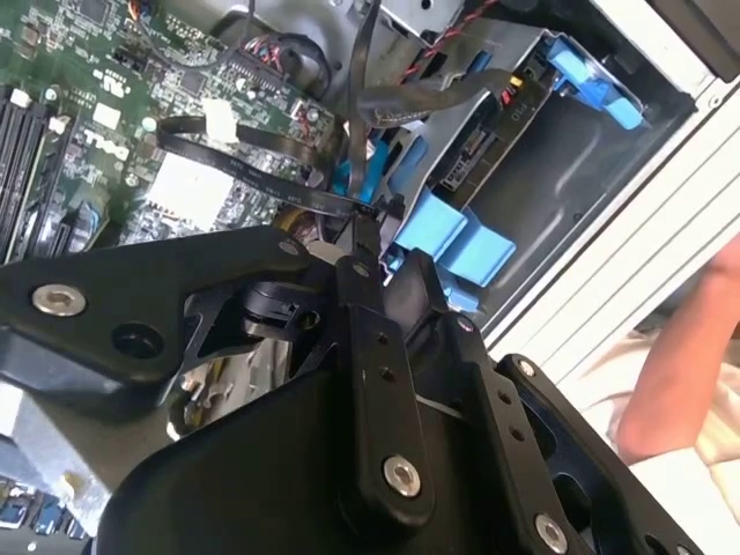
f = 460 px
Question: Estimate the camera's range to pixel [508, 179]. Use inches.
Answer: Depth: 10.3 inches.

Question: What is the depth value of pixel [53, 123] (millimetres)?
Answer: Looks like 258 millimetres.

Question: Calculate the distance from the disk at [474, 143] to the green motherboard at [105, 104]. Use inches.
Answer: Approximately 8.9 inches.

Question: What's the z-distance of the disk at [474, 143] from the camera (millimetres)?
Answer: The disk at [474, 143] sits about 187 millimetres away.

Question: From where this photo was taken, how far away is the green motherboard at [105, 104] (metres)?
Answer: 0.274 metres from the camera.

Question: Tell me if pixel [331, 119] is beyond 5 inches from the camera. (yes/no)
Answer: Yes.

